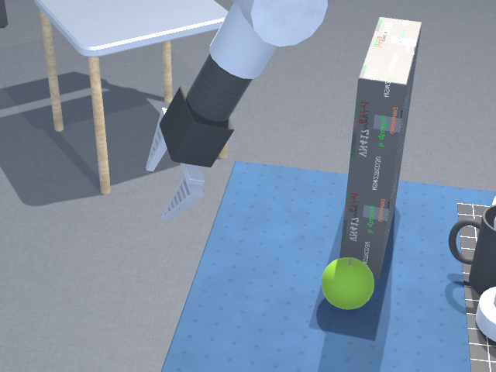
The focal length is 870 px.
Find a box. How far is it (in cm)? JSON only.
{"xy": [379, 140], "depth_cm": 106.5}
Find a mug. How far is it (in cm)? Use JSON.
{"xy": [483, 252], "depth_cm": 113.6}
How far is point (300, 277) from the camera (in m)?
1.191
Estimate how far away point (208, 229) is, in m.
2.355
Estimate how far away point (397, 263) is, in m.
1.217
